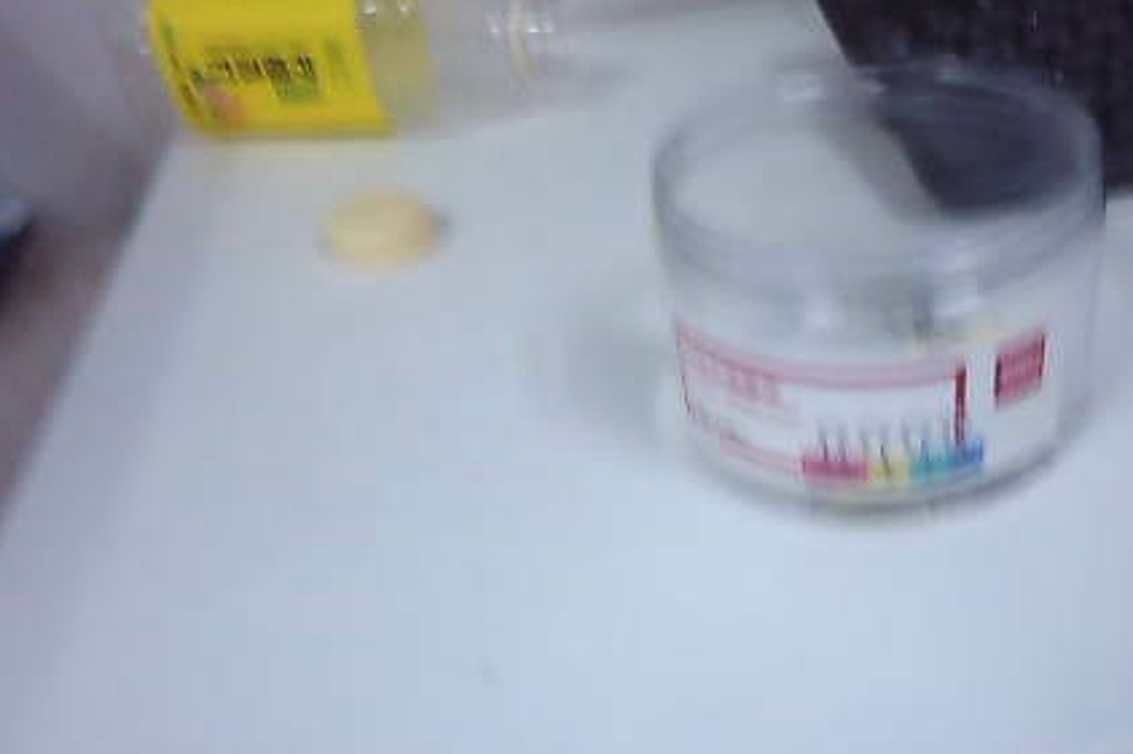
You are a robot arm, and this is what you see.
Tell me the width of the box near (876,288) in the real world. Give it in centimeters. ~9.3 centimeters
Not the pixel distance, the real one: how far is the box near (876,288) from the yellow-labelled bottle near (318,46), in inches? ~12.1 inches
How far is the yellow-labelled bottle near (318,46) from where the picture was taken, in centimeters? ~44.9 centimeters
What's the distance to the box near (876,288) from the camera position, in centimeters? ~23.9 centimeters
